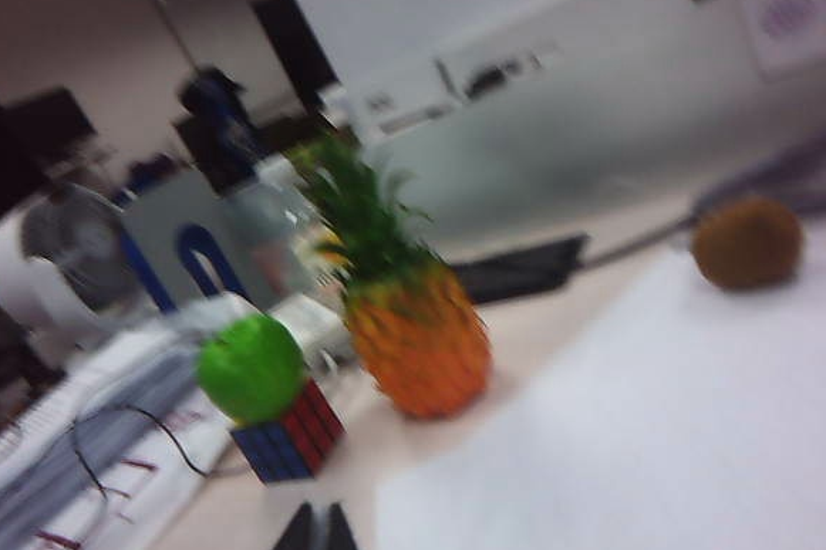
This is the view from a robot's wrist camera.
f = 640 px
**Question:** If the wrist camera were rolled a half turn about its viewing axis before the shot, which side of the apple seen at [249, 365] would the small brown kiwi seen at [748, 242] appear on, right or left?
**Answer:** left

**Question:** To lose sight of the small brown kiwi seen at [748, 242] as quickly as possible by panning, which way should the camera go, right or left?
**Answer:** left

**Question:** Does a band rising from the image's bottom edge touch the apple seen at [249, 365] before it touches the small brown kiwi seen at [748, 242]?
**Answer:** yes

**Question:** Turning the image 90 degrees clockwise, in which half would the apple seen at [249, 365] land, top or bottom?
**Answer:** top

